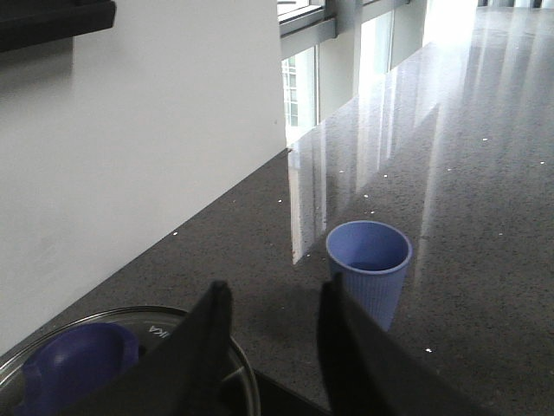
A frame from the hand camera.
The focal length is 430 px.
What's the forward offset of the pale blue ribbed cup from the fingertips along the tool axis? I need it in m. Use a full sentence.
The fingertips would draw level with the pale blue ribbed cup after a forward move of 0.307m.
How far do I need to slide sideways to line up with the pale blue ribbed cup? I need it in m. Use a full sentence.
Measured sideways from the fingers, the position of the pale blue ribbed cup is 0.102m right.
